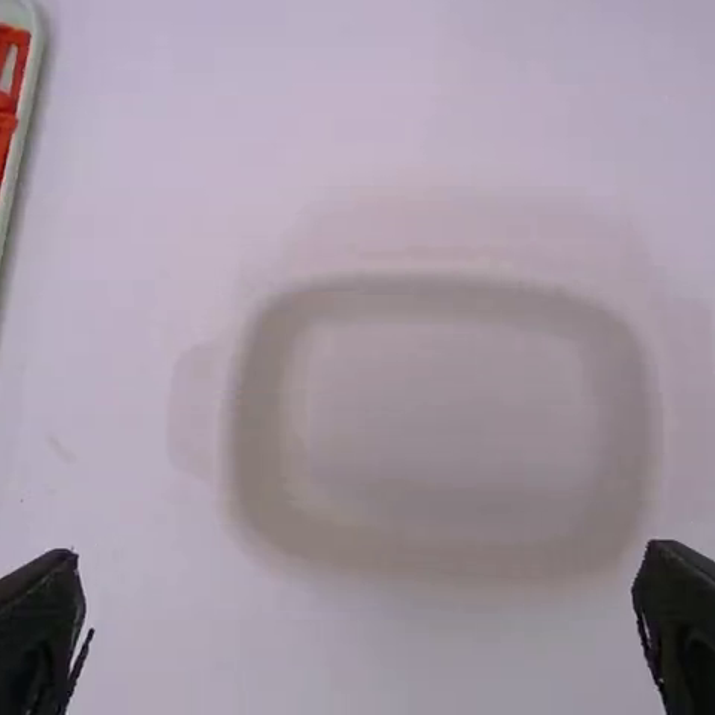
Relative to my gripper, is the white dish at (440, 432) on the left or the right?
=> right
Give the along-axis distance from the fingertip plane to the white dish at (440, 432). No need to be exact.
=> 177mm
